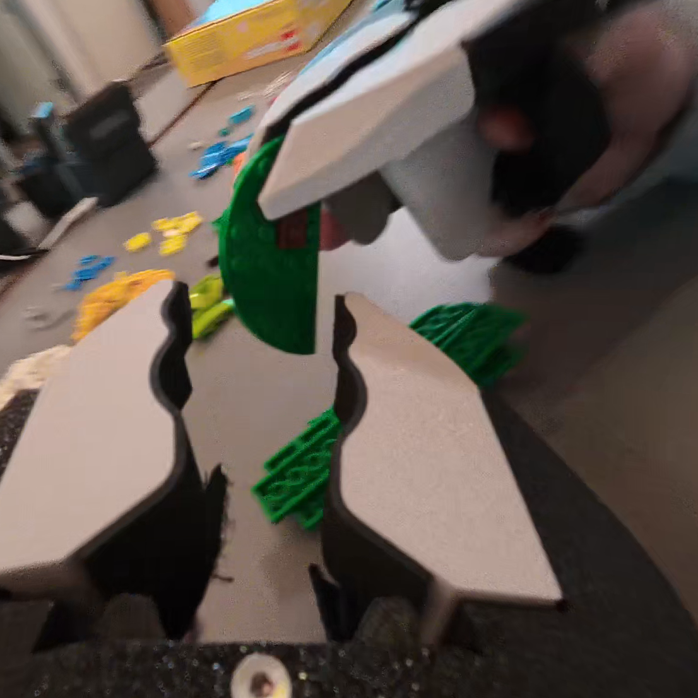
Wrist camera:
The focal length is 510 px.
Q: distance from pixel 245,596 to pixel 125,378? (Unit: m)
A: 0.112 meters
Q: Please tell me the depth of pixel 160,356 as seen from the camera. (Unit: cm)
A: 9.4 centimeters
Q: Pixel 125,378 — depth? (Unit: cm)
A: 8.8 centimeters
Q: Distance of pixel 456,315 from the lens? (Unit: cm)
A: 20.7 centimeters
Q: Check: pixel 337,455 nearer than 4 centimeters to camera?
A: no
